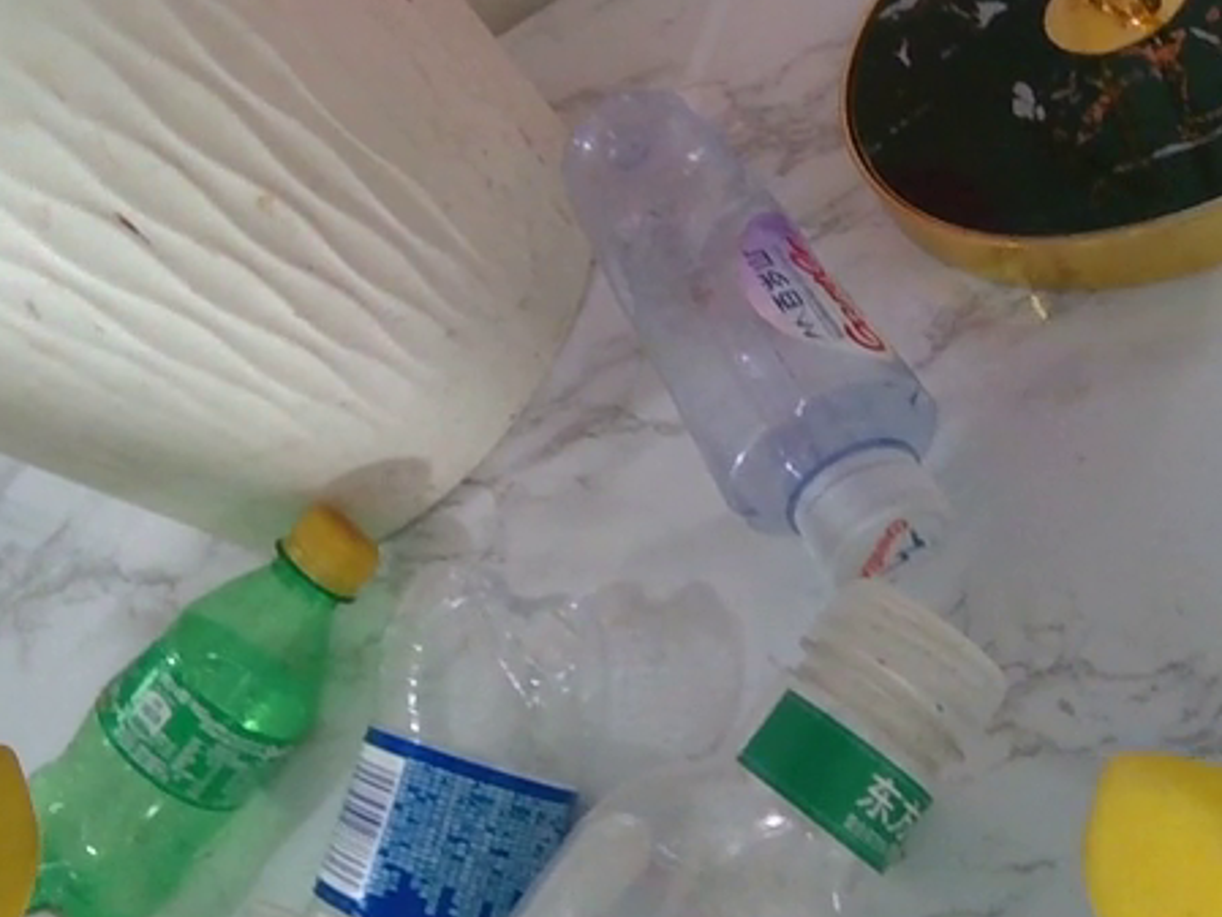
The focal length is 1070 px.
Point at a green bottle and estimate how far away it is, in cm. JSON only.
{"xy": [191, 727], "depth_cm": 32.6}
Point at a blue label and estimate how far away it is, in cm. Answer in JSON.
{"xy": [439, 842], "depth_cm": 24.7}
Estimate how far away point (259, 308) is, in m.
0.301
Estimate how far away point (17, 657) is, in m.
0.515
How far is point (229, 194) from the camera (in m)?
0.281
